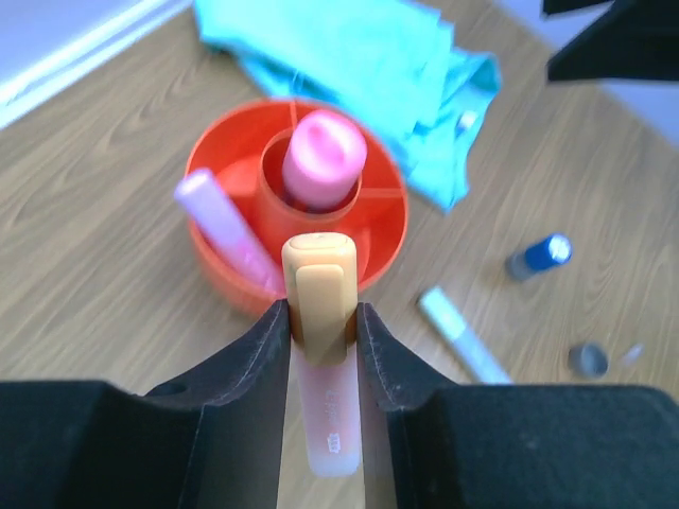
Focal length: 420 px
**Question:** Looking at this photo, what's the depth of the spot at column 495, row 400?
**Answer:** about 33 mm

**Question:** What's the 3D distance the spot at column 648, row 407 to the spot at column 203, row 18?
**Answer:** about 447 mm

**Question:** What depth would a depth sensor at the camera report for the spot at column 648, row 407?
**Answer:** about 33 mm

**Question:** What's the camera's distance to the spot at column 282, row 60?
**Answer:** about 383 mm

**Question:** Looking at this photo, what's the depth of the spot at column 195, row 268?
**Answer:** about 333 mm

